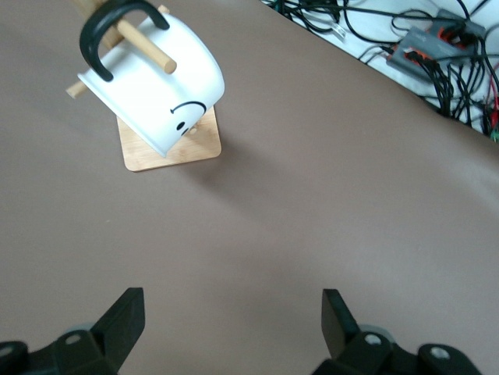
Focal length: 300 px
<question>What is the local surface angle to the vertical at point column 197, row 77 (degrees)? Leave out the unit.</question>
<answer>51</answer>
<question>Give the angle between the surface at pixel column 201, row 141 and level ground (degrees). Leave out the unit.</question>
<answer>1</answer>
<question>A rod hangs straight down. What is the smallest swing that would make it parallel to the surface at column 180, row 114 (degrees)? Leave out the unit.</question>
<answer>29</answer>
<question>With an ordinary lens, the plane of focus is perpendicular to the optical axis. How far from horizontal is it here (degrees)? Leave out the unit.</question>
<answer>6</answer>
